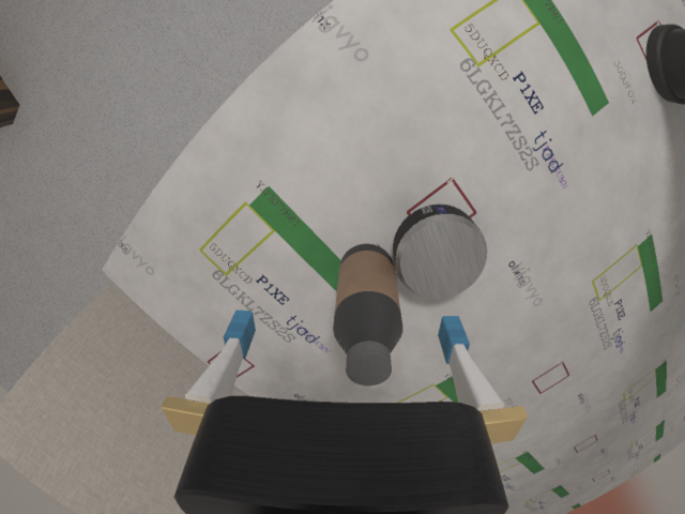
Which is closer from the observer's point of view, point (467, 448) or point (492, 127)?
point (467, 448)

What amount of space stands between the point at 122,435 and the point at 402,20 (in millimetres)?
630

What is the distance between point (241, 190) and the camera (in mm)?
303

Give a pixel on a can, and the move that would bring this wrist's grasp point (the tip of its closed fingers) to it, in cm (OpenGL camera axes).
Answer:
[439,252], offset (8.1, 3.6, -13.0)

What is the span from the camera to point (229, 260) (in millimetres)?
338

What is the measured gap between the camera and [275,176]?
0.969 feet

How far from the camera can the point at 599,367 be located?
1.303 feet

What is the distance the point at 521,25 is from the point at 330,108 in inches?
7.45

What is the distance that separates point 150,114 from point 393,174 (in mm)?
1157

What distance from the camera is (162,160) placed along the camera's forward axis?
3.679ft

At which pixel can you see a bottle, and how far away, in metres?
[367, 314], 0.231 metres

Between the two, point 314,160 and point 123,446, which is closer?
point 314,160

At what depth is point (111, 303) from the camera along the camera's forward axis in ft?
1.708

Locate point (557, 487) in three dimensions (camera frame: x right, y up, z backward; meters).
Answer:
(0.558, -0.599, -0.611)

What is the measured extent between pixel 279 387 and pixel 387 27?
42.7cm

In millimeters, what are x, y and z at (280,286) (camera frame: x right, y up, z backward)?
(-64, -31, -349)

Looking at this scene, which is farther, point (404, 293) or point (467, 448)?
point (404, 293)

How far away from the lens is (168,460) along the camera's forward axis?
42.9cm

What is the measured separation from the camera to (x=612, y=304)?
13.52 inches
